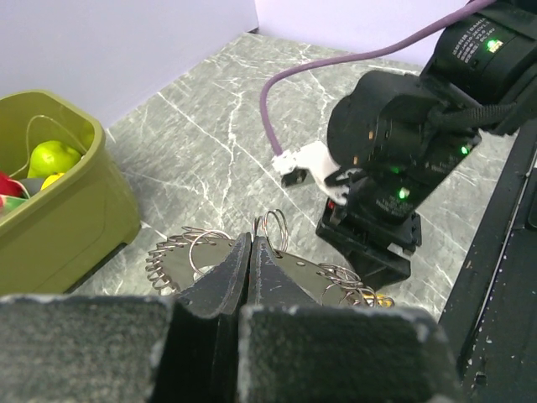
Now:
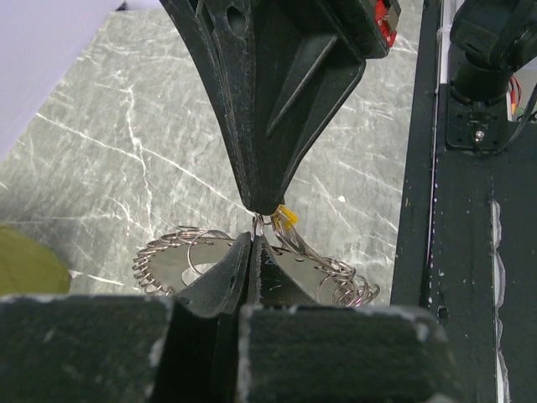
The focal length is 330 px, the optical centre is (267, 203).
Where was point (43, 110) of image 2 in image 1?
[164, 91]
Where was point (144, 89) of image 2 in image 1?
[252, 97]
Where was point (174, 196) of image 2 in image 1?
[250, 189]
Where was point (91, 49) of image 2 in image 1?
[218, 55]
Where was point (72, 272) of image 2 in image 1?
[143, 223]
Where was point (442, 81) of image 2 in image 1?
[536, 166]
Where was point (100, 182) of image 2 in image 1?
[190, 159]
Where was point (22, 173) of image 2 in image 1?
[130, 133]
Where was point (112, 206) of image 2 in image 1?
[194, 181]
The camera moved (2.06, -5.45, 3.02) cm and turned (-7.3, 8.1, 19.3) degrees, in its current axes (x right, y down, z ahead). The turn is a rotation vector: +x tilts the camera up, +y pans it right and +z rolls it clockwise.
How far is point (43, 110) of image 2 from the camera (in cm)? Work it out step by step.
In image 1: (164, 91)
Lens distortion: small
Corrected for the turn = (164, 91) rotated by (7.3, -8.1, -19.3) degrees = (61, 88)
Shift in y = 88 - 110 = -22 px
Pixels from centre = 88 - 203 = -115 px
Depth = (focal length * move down - pixels from centre * move ahead) / shift = (330 * (-5.45) - (-115) * 3.02) / (-22) = (-1798.5 - (-347.3)) / (-22) = -1451.2 / (-22) = 66.0 cm
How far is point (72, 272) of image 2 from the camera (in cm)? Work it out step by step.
In image 1: (143, 223)
Lens distortion: small
Corrected for the turn = (143, 223) rotated by (7.3, -8.1, -19.3) degrees = (96, 232)
Shift in y = 232 - 272 = -40 px
Pixels from centre = 232 - 203 = 29 px
Depth = (focal length * move down - pixels from centre * move ahead) / shift = (330 * (-5.45) - 29 * 3.02) / (-40) = (-1798.5 - 87.58) / (-40) = -1886.08 / (-40) = 47.2 cm
